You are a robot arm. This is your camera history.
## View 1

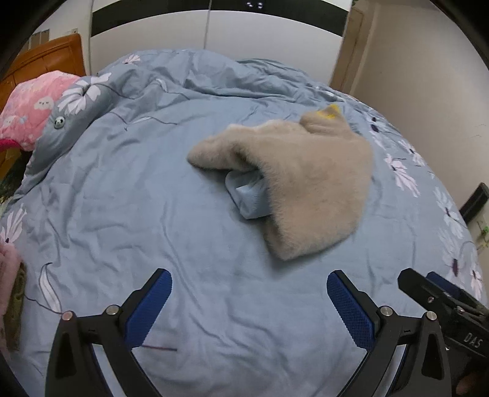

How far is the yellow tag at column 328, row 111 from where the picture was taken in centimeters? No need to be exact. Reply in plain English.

It's 41 centimeters away.

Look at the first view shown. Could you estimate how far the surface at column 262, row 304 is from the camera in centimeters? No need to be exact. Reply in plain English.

19 centimeters.

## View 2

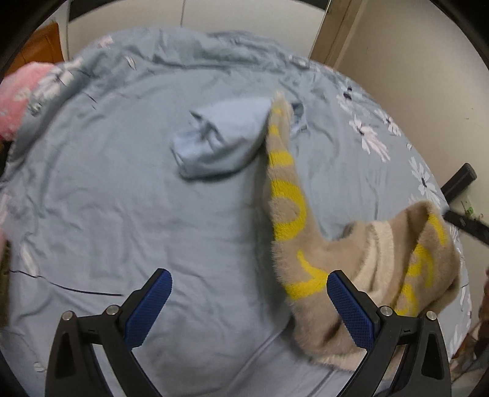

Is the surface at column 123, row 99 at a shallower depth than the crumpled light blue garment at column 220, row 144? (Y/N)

N

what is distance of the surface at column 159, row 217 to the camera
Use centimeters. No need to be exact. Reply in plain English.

That's 22 centimeters.

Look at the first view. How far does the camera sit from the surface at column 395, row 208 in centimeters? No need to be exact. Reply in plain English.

About 30 centimeters.

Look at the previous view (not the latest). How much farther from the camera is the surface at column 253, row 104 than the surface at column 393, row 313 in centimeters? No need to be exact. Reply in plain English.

Around 44 centimeters, I think.

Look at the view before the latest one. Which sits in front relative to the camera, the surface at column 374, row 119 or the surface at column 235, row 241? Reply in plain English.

The nearer one is the surface at column 235, row 241.

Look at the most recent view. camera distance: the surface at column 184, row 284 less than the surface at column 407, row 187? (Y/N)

Y

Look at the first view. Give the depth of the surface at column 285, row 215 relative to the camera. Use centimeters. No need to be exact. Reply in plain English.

19 centimeters.

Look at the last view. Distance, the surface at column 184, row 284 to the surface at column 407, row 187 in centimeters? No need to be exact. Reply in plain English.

It comes to 57 centimeters.

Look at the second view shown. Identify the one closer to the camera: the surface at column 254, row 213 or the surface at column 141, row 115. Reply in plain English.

It's the surface at column 254, row 213.

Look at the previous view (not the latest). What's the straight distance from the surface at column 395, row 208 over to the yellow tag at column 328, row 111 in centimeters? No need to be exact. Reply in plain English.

It comes to 29 centimeters.

